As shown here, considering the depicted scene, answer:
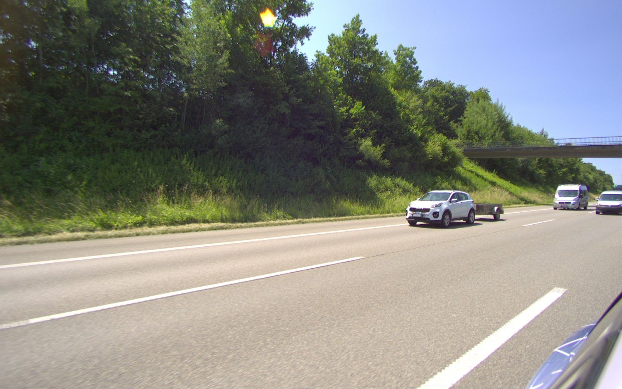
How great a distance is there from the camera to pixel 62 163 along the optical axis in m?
15.1

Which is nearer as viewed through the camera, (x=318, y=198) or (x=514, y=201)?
(x=318, y=198)

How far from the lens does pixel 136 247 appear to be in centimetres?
863

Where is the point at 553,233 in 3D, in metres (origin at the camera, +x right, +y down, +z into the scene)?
(9.33, 1.54, 12.15)

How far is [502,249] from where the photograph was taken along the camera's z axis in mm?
8538

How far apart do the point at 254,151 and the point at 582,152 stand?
152ft

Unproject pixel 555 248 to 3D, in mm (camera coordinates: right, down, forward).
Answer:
(6752, 1508, 8736)

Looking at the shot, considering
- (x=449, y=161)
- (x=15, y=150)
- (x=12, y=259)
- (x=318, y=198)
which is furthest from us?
(x=449, y=161)

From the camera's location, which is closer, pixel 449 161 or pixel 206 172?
pixel 206 172

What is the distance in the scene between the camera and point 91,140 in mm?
17108

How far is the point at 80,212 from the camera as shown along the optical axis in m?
13.0

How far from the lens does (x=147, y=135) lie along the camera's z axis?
18673 millimetres

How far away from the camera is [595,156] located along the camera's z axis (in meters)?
44.1

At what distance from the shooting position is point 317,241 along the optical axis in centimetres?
983

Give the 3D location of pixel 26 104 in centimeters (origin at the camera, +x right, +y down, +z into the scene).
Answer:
(-1366, -405, 1568)

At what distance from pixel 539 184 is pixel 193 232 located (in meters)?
74.2

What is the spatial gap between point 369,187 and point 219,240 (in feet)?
62.7

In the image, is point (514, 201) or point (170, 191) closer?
point (170, 191)

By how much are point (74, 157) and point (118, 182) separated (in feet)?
8.25

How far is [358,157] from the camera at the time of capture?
31.5 meters

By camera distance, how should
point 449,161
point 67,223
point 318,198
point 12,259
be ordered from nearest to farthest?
point 12,259
point 67,223
point 318,198
point 449,161

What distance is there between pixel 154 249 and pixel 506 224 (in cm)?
1500

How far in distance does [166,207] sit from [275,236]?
645 cm
